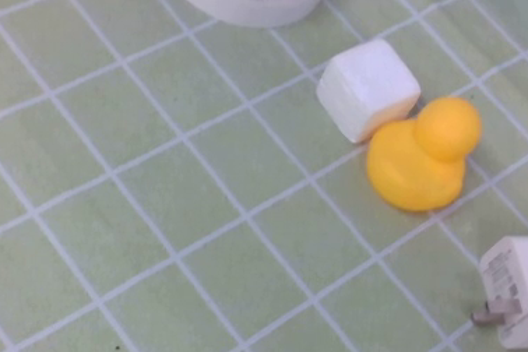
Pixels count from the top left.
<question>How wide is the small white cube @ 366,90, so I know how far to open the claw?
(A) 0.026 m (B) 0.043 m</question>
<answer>B</answer>
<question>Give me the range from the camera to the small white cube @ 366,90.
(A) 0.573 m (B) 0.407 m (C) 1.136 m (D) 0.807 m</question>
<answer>B</answer>
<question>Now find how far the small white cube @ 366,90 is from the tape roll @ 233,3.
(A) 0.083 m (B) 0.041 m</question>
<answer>A</answer>
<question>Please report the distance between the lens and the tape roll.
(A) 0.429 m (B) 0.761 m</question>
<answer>A</answer>
